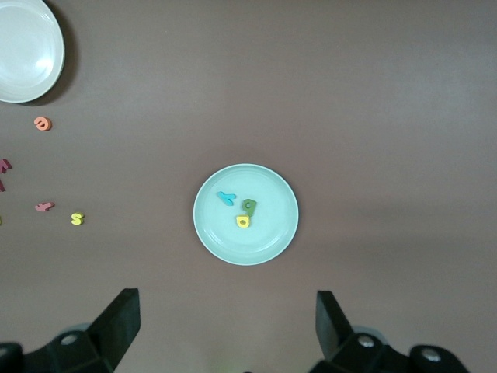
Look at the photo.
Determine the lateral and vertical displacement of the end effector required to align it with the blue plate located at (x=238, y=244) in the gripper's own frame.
left by 8 mm, down by 102 mm
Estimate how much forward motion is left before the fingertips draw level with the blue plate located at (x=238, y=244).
424 mm
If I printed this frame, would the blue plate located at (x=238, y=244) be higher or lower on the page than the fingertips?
higher
